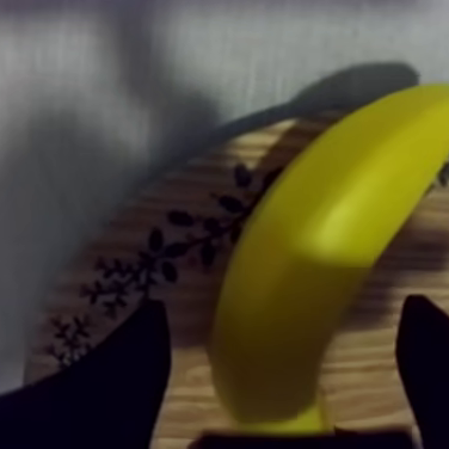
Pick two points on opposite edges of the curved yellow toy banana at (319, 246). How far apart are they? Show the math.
Physical span ≈ 3.6 cm
Opposite edges: (251, 216), (370, 268)
Span in the image = sqrt((370 - 251)^2 + (268 - 216)^2) = 130 px
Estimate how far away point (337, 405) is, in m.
0.186
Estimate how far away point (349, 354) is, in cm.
17.8
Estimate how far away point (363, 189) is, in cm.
11.3
